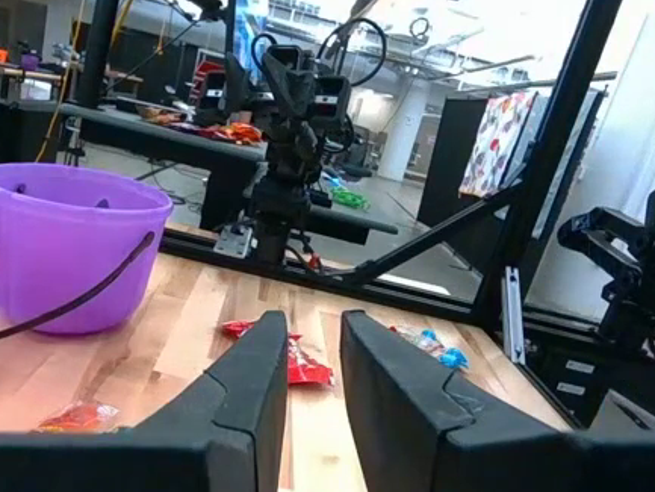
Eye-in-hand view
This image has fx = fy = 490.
Tell me the sideways distance I'd have to cover to line up with the purple bucket at (70, 217). In centimetres, please. Roughly is fine. Just the number. Count left as positive. 18
Determine the axial distance between the fingertips and the purple bucket at (70, 217). In centimetres, please. Roughly is fine. Just the number. 29
